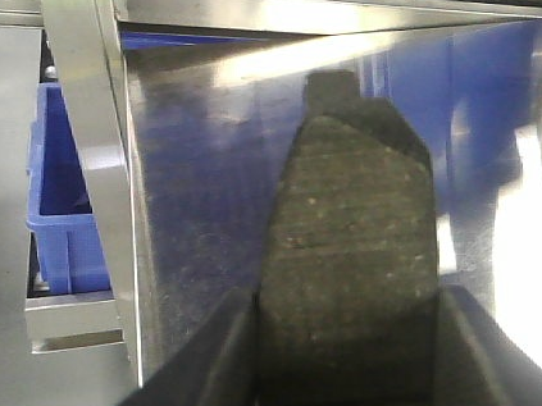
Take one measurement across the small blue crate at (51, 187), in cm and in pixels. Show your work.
True size ≈ 29.7 cm
Opposite edges: (34, 120), (79, 291)
Size in the image = √((79 - 34)² + (291 - 120)²) = 177 px
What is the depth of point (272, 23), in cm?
67.8
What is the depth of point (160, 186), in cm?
48.7
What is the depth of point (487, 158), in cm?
55.2
